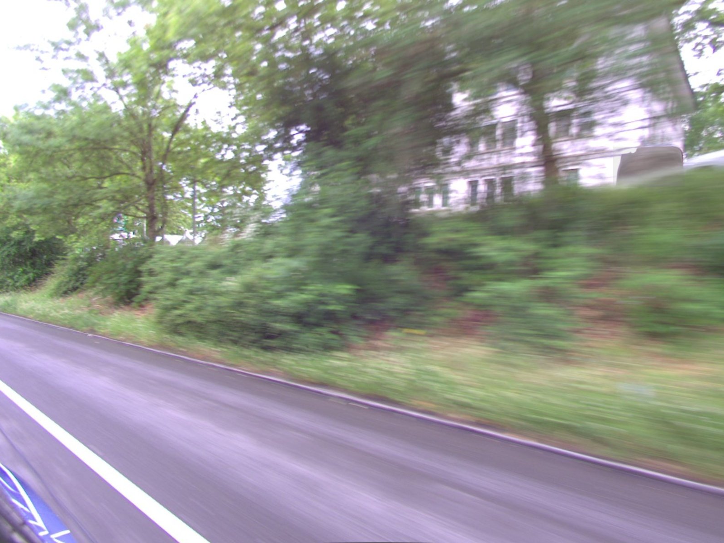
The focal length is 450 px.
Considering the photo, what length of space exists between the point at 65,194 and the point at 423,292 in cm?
1448

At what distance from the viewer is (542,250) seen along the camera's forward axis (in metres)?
6.68

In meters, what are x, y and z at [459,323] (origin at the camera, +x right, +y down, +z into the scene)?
(1.67, 0.86, 7.61)

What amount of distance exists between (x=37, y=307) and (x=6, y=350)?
1338 cm

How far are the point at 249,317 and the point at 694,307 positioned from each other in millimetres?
7093

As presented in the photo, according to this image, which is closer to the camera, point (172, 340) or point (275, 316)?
point (275, 316)

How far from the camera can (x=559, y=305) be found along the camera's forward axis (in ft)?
21.0

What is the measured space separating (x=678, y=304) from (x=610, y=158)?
3045 millimetres

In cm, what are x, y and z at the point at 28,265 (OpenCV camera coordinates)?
(-2382, -41, 3336)

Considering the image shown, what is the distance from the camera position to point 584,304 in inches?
266

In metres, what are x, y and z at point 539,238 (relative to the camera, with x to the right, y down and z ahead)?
(2.61, -0.47, 6.52)

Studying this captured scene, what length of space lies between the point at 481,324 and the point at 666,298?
2.76 meters

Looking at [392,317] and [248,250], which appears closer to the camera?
[392,317]

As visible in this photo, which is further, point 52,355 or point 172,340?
point 172,340

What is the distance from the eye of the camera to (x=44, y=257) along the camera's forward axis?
107 feet

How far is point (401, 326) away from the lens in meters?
8.09

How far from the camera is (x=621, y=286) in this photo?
7210 mm

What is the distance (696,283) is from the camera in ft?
18.5

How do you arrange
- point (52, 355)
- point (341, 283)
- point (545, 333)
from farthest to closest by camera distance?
point (52, 355), point (341, 283), point (545, 333)

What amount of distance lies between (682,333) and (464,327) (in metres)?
3.05

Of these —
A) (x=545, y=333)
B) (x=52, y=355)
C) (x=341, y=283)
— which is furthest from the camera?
(x=52, y=355)

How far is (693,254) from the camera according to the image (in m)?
6.27

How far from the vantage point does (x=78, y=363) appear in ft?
29.4
